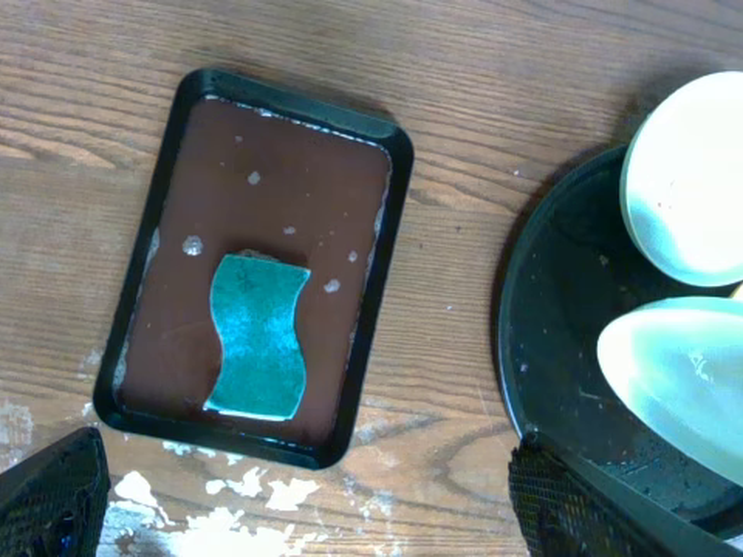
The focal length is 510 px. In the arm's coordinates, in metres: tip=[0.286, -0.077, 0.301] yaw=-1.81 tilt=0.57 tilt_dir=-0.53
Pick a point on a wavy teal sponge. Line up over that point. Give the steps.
Wavy teal sponge: at (262, 339)
Going straight down, the gripper lands at: (236, 357)
Gap right in the image ≈ 0.018 m
Gap up in the image ≈ 0.014 m
Image right, in the arm's axes = (cos(yaw), sin(yaw)) = (cos(-1.81), sin(-1.81)) = (-0.237, -0.972)
Image up, in the arm's axes = (-sin(yaw), cos(yaw)) = (0.972, -0.237)
Move = gap right * image right + gap up * image up = 0.018 * (-0.237, -0.972) + 0.014 * (0.972, -0.237) = (0.009, -0.021) m
New position = tip + move = (0.286, -0.077) + (0.009, -0.021) = (0.295, -0.098) m
Distance to move = sqrt(0.009^2 + (-0.021)^2) = 0.023 m
Lined up to begin with (within 0.02 m)? 0.023 >= 0.02, so no
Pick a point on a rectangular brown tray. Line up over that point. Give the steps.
Rectangular brown tray: at (169, 218)
Going straight down, the gripper lands at: (236, 357)
Gap right in the image ≈ -0.055 m
Gap up in the image ≈ 0.106 m
Image right, in the arm's axes = (cos(yaw), sin(yaw)) = (cos(-1.81), sin(-1.81)) = (-0.237, -0.972)
Image up, in the arm's axes = (-sin(yaw), cos(yaw)) = (0.972, -0.237)
Move = gap right * image right + gap up * image up = -0.055 * (-0.237, -0.972) + 0.106 * (0.972, -0.237) = (0.116, 0.028) m
New position = tip + move = (0.286, -0.077) + (0.116, 0.028) = (0.402, -0.049) m
Distance to move = sqrt(0.116^2 + 0.028^2) = 0.119 m
Lined up to begin with (within 0.02 m)? 0.119 >= 0.02, so no
